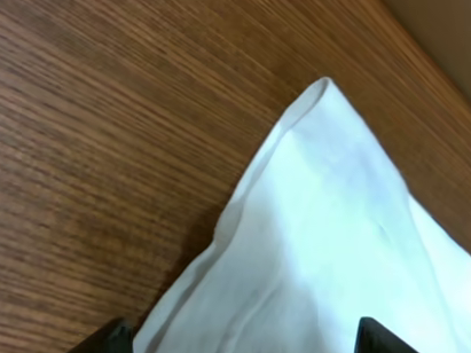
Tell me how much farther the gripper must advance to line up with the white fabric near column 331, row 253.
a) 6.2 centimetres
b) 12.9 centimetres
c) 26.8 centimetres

a

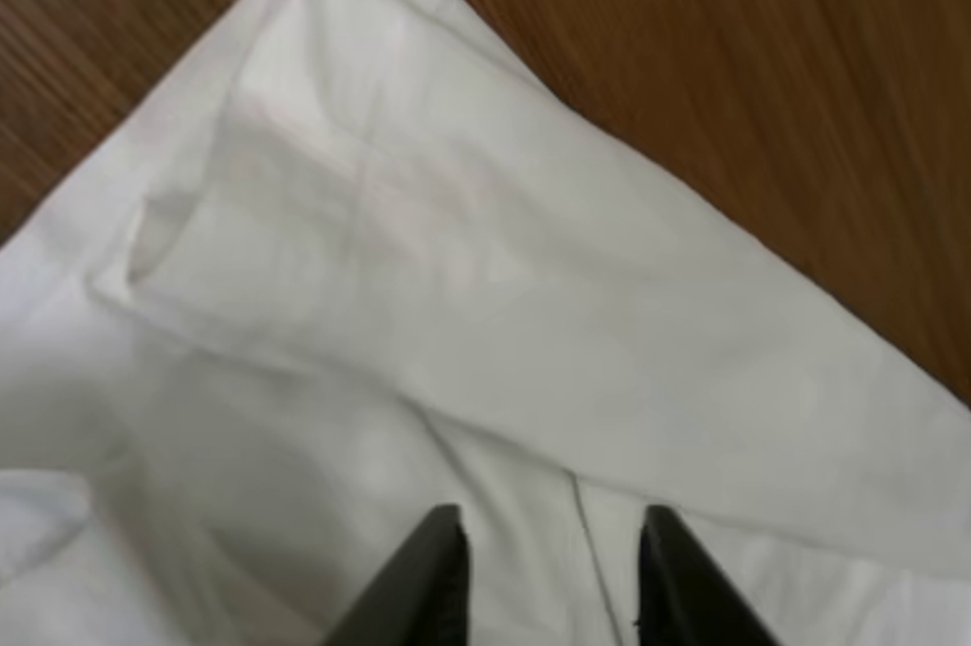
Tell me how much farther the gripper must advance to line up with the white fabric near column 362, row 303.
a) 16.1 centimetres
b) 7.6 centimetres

b

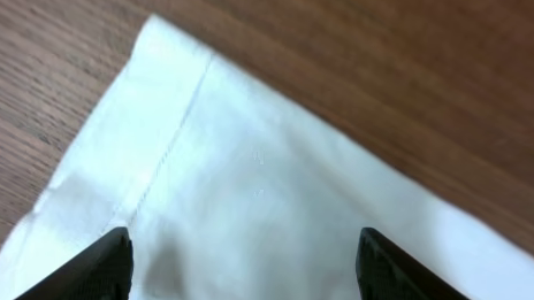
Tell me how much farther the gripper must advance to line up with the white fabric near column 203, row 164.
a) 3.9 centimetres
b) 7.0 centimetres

a

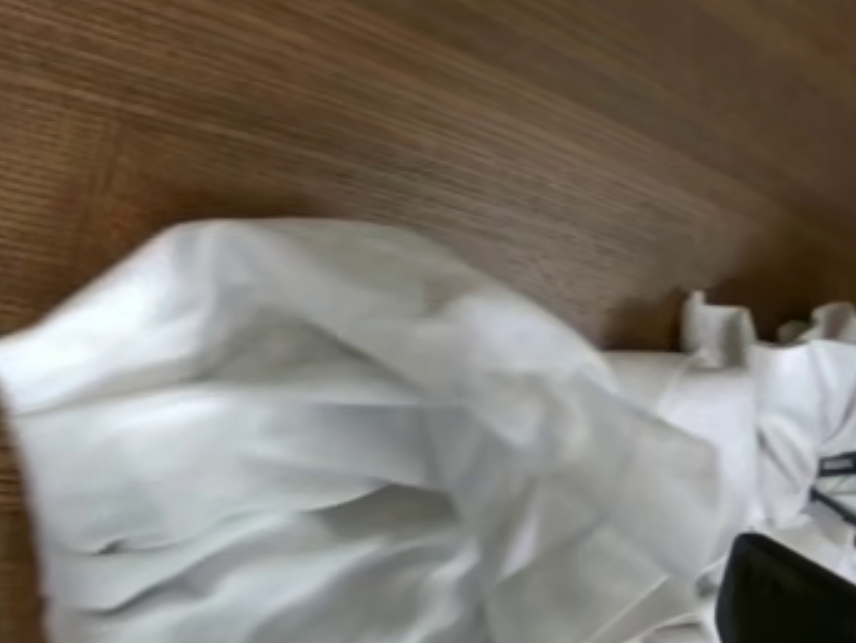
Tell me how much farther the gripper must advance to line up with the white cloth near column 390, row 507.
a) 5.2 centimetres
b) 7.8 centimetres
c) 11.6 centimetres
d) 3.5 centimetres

c

